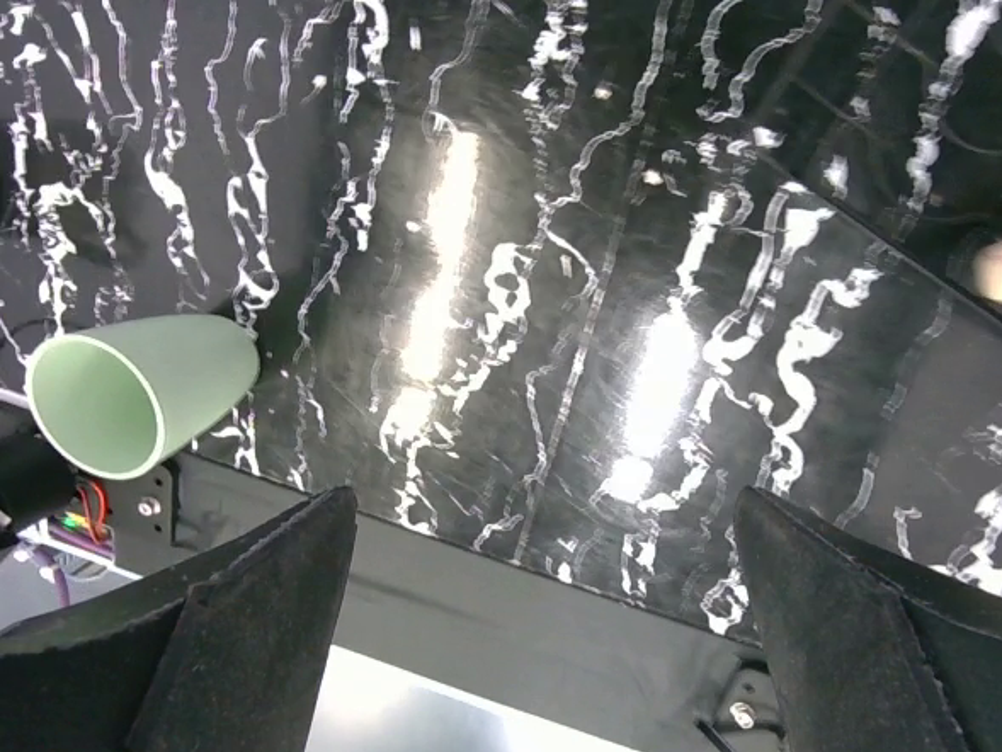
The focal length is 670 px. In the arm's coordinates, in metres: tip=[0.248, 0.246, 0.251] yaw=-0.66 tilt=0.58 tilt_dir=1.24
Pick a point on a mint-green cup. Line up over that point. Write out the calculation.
Mint-green cup: pixel (123, 395)
Going straight down, the gripper lands at: (638, 316)
Error right in the image: about -0.288 m
Error up in the image: about -0.043 m
Image right, in the arm's axes = (cos(yaw), sin(yaw)) = (cos(-0.66), sin(-0.66)) = (0.790, -0.613)
Image up, in the arm's axes = (-sin(yaw), cos(yaw)) = (0.613, 0.790)
Move = error right * image right + error up * image up = -0.288 * (0.790, -0.613) + (-0.043) * (0.613, 0.790) = (-0.254, 0.143) m
Goal = tip + move = (0.248, 0.246) + (-0.254, 0.143) = (-0.006, 0.389) m
Distance to move = sqrt((-0.254)^2 + 0.143^2) = 0.291 m
Lined up before moving (within 0.02 m)? 0.291 >= 0.02, so no
